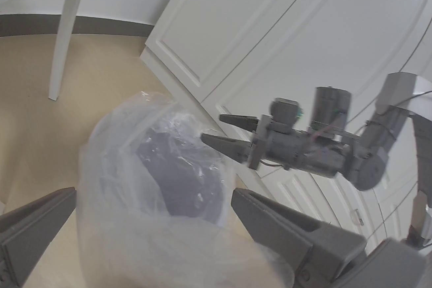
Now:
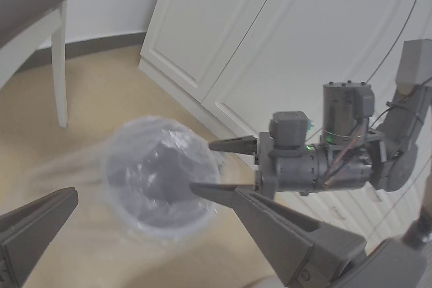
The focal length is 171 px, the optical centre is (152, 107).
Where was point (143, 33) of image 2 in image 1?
[150, 26]
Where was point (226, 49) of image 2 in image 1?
[237, 52]
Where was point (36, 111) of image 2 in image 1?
[25, 77]
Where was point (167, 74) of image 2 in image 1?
[170, 69]
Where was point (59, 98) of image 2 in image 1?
[57, 63]
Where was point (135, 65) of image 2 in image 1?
[137, 55]
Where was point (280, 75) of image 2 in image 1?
[286, 87]
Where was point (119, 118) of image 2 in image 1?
[115, 102]
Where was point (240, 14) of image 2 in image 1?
[257, 20]
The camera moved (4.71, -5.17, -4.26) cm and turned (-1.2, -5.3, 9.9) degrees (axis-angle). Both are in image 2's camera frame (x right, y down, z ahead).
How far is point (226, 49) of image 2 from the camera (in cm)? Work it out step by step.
In image 1: (237, 52)
Lens distortion: too large to triangulate
Estimated depth ≈ 56.8 cm
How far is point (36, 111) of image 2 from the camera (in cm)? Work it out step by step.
In image 1: (25, 77)
Lens distortion: too large to triangulate
Estimated depth ≈ 53.8 cm
